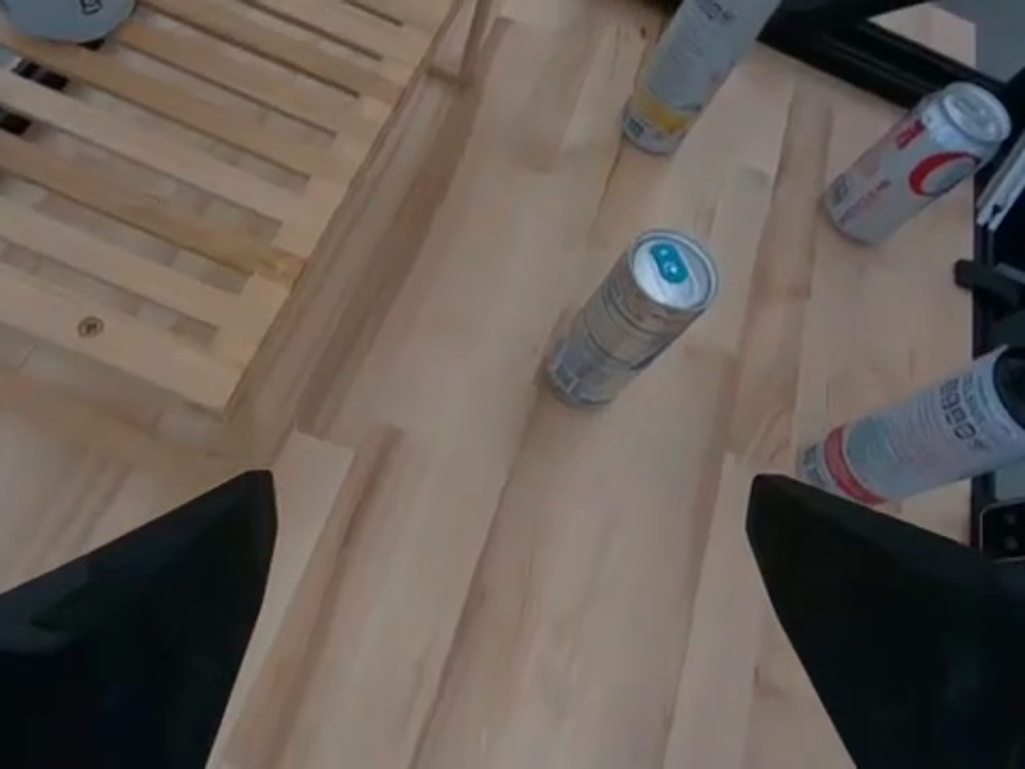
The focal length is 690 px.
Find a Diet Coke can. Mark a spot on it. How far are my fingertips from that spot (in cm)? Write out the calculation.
Where the fingertips would meet: pixel (530, 512), depth ≈ 11.0 cm
Diet Coke can: pixel (953, 131), depth ≈ 48.3 cm
Ahead = object depth - fingertip depth = 48.3 - 11.0 = 37.3 cm
Right of the fingertips ≈ 33.4 cm
Down from the fingertips ≈ -20.3 cm
Straight-line distance = √(ahead² + right² + down²) = √(37.3² + 33.4² + (-20.3)²) = 54.0 cm
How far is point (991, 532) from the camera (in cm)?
48.0
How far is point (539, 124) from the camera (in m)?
0.563
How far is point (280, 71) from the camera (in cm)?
31.5
